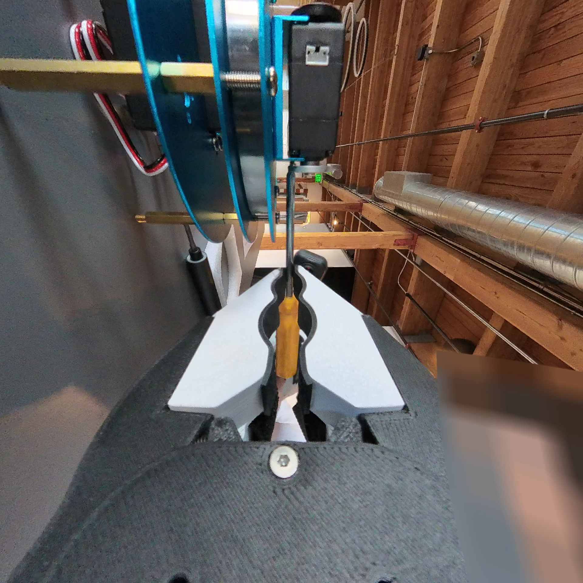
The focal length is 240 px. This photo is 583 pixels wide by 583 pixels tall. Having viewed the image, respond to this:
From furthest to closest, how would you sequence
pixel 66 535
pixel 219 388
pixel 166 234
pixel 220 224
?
pixel 166 234
pixel 220 224
pixel 219 388
pixel 66 535

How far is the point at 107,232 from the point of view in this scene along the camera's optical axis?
11.2 centimetres

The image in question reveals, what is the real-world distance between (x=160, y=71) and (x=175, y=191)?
12.2 centimetres

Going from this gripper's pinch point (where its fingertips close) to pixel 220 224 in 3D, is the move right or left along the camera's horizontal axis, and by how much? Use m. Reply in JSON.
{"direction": "left", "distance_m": 0.035}

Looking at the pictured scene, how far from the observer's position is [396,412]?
63 millimetres

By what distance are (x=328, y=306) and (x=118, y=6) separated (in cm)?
13.2

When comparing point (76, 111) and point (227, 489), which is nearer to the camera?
point (227, 489)

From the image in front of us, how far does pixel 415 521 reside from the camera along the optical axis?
0.042 m

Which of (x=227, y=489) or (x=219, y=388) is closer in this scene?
(x=227, y=489)

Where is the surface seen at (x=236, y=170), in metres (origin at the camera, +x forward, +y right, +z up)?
(0.088, -0.020, 0.044)

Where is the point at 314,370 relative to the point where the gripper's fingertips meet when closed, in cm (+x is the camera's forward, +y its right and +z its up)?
(-7.9, 0.8, -3.8)

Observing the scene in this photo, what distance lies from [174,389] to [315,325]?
0.163 ft

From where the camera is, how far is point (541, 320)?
1552mm

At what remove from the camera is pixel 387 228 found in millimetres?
3772

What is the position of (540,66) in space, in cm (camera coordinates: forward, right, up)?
(206.8, 210.7, 190.6)

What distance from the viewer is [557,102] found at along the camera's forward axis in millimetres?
1947

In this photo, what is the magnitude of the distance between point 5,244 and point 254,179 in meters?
0.079

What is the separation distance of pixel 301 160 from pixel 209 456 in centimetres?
11.1

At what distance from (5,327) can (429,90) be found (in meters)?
4.614

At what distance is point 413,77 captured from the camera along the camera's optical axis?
4038 mm

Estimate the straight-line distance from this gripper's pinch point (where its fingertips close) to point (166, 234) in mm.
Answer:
90

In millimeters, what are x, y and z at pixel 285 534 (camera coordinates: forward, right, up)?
(41, -1, -41)

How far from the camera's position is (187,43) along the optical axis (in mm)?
78

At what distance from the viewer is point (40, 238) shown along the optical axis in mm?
81

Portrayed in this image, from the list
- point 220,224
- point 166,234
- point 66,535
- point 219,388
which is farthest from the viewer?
point 166,234

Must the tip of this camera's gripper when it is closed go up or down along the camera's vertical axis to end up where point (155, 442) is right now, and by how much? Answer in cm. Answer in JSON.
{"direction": "down", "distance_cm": 5.0}
